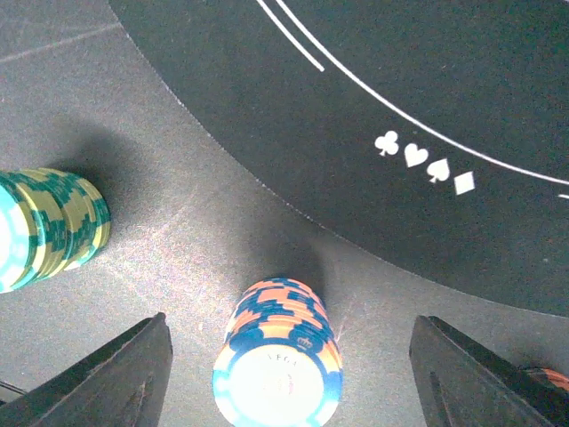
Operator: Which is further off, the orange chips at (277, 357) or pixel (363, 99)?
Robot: pixel (363, 99)
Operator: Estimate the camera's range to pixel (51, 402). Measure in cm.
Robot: 5.4 cm
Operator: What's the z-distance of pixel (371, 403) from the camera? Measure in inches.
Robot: 5.9 in
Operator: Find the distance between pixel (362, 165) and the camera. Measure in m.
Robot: 0.131 m
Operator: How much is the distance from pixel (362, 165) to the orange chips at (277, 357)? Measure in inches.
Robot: 2.9 in
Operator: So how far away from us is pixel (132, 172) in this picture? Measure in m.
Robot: 0.138 m
